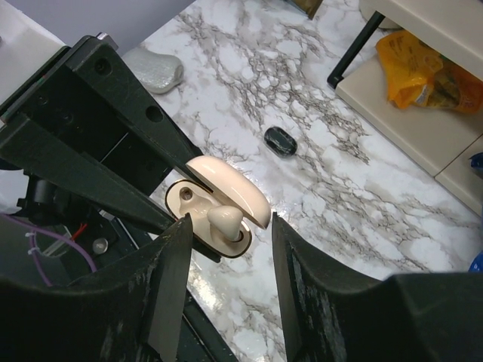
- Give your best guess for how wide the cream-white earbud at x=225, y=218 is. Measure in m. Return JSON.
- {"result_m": 0.017}
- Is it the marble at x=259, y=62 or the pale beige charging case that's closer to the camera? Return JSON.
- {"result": "pale beige charging case"}
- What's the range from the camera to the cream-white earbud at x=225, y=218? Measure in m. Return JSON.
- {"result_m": 0.142}
